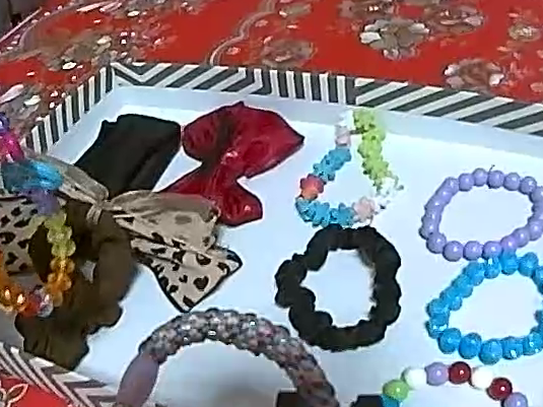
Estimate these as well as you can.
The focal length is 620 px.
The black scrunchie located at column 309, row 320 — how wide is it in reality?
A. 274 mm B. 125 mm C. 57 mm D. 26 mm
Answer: C
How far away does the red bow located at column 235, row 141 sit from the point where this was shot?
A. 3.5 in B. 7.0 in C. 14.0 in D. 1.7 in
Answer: C
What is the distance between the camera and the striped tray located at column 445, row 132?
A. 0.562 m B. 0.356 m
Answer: B
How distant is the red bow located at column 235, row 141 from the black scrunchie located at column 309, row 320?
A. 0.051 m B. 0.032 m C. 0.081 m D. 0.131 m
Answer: D
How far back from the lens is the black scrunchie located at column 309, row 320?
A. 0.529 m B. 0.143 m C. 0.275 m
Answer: C
